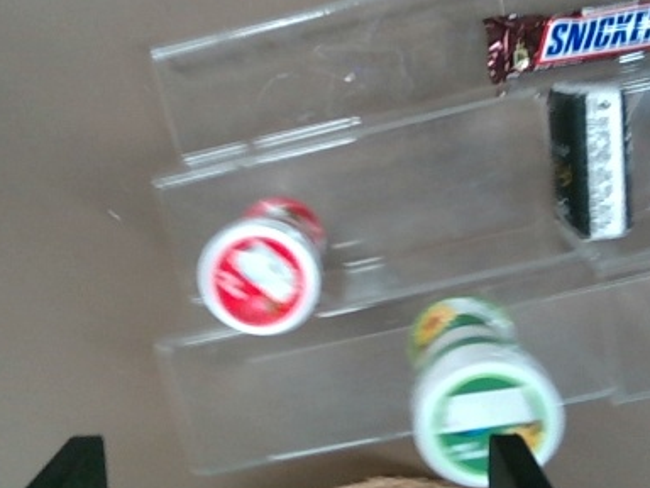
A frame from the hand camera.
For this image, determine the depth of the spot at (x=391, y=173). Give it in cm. Around 46.4 centimetres.
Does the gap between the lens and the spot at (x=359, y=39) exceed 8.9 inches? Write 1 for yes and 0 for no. 1
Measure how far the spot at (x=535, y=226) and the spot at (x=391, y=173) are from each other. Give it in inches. About 4.4 inches apart.
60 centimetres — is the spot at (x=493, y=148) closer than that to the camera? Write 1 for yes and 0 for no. 1
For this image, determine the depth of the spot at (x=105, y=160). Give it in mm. The camera is 476 millimetres from the spot at (x=105, y=160).
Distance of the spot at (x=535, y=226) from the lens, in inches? The depth is 18.4 inches.
